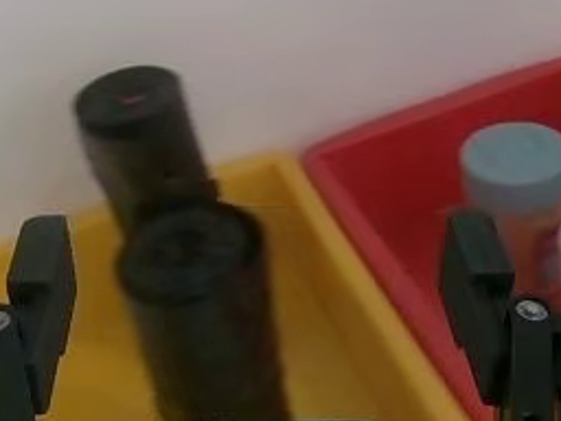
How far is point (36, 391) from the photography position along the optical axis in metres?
0.15

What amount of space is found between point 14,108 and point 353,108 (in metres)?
0.18

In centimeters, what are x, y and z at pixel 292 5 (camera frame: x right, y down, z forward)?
(0.6, -10.4, 43.6)

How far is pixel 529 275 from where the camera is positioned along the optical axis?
42.8 cm

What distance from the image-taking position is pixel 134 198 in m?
0.36

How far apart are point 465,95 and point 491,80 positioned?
22 millimetres

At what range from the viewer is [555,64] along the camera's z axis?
50.2 cm

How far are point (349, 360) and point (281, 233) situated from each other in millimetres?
89

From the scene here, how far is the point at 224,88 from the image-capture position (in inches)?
17.42

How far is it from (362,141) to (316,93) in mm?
37

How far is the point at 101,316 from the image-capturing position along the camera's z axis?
458 millimetres

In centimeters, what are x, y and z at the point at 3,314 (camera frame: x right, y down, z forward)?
(-4.9, 1.8, 15.2)

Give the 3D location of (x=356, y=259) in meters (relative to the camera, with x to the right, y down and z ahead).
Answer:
(0.034, 0.022, 0.403)

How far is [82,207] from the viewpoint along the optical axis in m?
0.44

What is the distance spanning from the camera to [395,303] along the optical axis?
1.245ft

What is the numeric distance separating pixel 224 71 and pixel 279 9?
0.136ft

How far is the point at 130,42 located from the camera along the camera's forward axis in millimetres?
410
